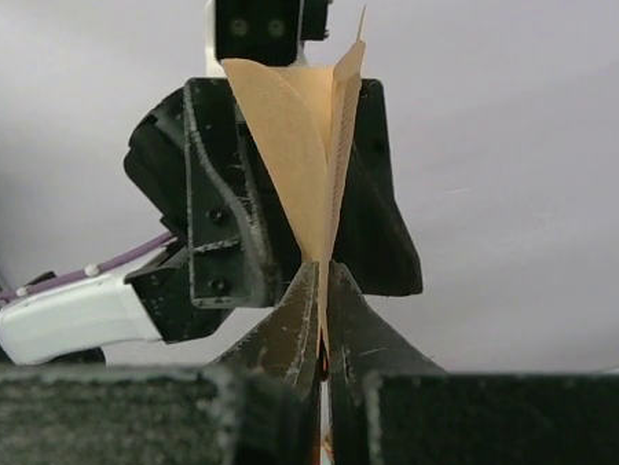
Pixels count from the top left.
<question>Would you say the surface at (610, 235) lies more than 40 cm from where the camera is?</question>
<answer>Yes.</answer>
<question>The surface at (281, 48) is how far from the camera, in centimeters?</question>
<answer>27 cm.</answer>
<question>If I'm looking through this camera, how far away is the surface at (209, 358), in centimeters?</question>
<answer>88 cm.</answer>
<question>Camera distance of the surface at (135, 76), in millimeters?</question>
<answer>699 mm.</answer>
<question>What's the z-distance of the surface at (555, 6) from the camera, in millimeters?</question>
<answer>662 mm.</answer>
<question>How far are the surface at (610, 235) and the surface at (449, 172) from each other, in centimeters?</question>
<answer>27 cm.</answer>
